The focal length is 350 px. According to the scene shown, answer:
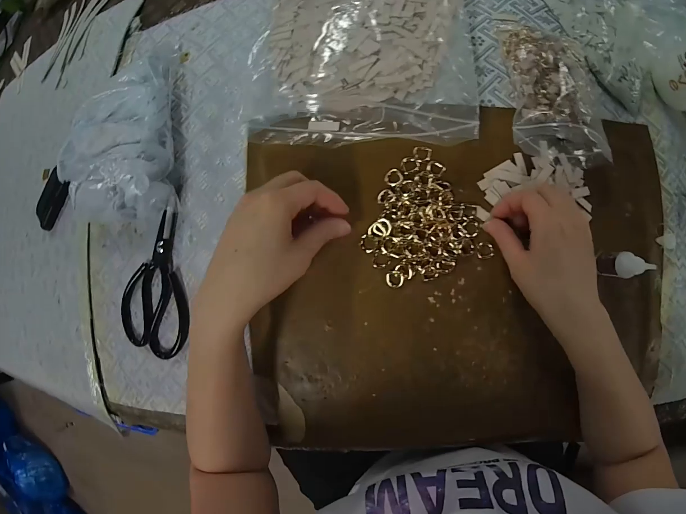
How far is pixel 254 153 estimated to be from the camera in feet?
1.110

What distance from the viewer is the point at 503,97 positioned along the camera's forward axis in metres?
0.304

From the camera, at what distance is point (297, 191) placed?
255 millimetres

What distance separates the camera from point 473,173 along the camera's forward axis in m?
0.301

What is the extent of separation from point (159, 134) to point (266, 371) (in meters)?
0.281

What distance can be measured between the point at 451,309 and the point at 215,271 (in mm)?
206

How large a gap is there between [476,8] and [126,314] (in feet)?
1.817

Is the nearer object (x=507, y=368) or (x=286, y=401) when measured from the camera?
(x=507, y=368)

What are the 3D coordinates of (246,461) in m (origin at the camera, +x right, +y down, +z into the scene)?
(-0.102, 0.196, 0.286)

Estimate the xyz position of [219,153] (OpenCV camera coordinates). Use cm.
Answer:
(-13.7, -11.2, 35.0)

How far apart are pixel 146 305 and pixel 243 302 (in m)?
0.203

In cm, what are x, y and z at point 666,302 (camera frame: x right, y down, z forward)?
(37.0, 4.9, 26.6)

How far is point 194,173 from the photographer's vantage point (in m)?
0.355

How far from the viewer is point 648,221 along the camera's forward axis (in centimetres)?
27.0

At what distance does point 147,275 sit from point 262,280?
209 mm

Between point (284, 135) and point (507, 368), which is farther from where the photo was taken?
point (284, 135)

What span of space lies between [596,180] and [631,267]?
107mm

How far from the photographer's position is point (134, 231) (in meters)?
0.368

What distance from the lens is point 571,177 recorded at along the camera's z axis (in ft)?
0.921

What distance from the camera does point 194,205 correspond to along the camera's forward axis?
0.354 m
